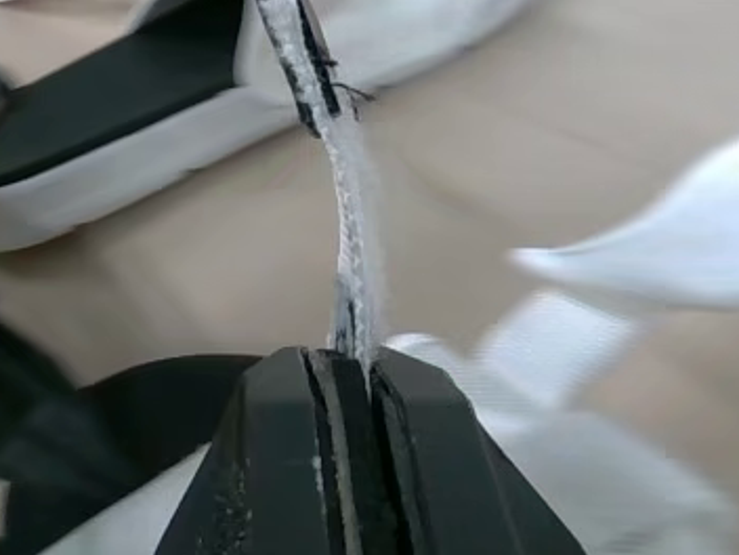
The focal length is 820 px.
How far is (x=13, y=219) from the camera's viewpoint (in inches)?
10.13

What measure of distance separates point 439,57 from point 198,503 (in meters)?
0.274

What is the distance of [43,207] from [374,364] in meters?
0.206

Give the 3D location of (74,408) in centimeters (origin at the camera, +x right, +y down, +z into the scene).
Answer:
(-6.7, 3.0, 17.9)

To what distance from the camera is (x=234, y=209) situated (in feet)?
0.886

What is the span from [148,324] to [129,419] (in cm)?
4.8

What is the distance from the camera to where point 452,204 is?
0.257m

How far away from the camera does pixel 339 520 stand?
0.065 metres

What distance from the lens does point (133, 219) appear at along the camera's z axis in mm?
273

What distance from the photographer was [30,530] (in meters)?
0.169

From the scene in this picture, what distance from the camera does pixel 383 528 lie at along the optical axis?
0.217ft

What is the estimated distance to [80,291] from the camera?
0.247 m

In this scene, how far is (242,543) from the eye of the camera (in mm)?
61

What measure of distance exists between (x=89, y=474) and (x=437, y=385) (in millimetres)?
122

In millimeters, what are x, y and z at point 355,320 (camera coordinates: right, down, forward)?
(-2, 5, 94)

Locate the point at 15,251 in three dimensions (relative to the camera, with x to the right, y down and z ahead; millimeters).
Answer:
(-122, -9, 268)

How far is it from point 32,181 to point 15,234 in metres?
0.020
